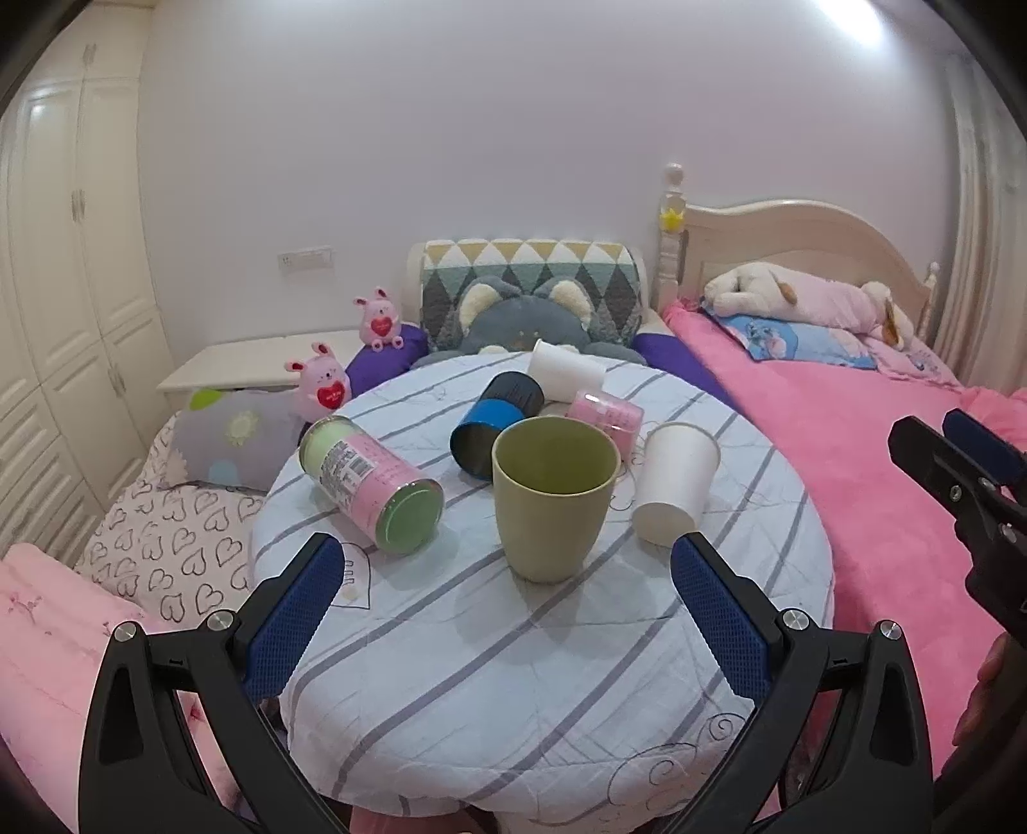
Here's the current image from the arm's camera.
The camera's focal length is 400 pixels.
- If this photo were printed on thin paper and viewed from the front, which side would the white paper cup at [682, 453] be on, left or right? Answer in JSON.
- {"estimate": "right"}
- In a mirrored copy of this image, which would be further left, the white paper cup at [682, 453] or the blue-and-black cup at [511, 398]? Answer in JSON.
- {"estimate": "the white paper cup"}
